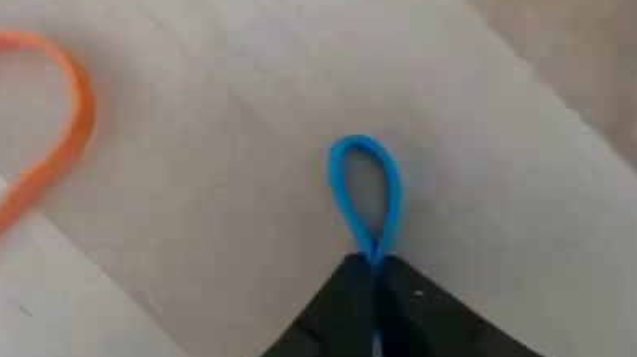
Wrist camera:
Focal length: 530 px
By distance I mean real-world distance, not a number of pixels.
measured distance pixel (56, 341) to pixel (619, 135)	122 millimetres
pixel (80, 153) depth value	107 millimetres
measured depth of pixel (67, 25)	106 millimetres
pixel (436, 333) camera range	71 millimetres
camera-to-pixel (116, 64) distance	106 millimetres
